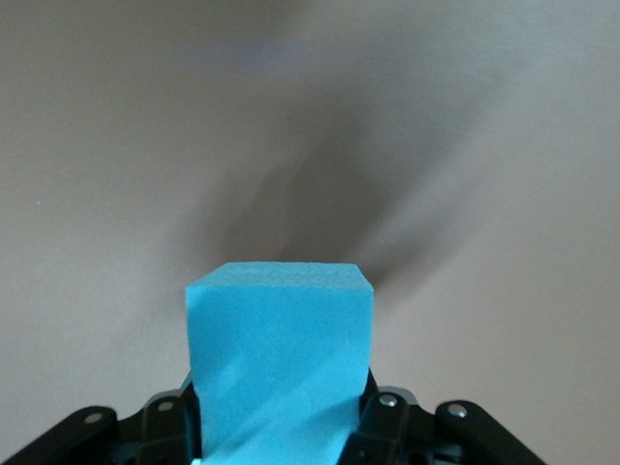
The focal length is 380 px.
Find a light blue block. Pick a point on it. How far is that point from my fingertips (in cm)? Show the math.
Where the fingertips would meet: at (287, 370), depth: about 16.4 cm
Light blue block: at (281, 331), depth: about 11.9 cm
Forward = object depth - fingertip depth = 11.9 - 16.4 = -4.5 cm
Right of the fingertips: about 0.1 cm
Down from the fingertips: about -2.9 cm
Total distance = sqrt(forward^2 + right^2 + down^2) = sqrt((-4.5)^2 + 0.1^2 + (-2.9)^2) = 5.4 cm
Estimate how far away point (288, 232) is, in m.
0.198
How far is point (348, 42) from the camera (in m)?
0.189
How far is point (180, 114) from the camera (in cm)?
19.0
